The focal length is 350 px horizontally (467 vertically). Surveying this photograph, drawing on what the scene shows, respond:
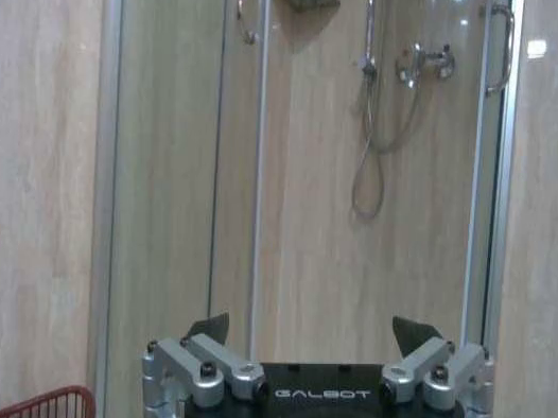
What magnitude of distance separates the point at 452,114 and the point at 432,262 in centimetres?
39.7

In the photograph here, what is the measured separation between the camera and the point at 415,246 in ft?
4.062

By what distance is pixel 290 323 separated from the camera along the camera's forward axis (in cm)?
149.9

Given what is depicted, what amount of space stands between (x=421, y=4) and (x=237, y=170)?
0.980 meters

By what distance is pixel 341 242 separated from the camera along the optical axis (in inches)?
54.80

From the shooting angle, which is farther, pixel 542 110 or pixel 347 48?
pixel 347 48

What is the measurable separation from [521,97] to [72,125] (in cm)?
122.9

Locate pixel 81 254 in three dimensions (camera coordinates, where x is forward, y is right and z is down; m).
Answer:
(0.856, -0.474, 0.082)

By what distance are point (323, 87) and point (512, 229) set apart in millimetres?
811

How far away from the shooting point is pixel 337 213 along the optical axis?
1402 mm

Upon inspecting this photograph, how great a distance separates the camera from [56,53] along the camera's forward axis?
792mm

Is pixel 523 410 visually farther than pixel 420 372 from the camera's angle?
Yes

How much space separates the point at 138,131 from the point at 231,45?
0.319 m

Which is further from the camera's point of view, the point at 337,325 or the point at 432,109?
the point at 337,325

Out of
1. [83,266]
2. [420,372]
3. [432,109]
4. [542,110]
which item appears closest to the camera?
[420,372]

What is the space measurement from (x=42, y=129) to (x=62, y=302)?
297 mm

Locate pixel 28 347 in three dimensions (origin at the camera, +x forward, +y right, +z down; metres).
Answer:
(0.778, -0.544, 0.226)

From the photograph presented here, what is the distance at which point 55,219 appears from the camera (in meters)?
0.808

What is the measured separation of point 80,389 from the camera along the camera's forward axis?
0.829 m

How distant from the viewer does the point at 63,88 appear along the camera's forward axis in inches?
31.70

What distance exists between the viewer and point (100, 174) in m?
0.862

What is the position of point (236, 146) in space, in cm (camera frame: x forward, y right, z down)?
(67.7, -8.1, -9.0)

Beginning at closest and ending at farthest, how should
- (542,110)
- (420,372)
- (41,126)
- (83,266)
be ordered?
(420,372)
(41,126)
(83,266)
(542,110)
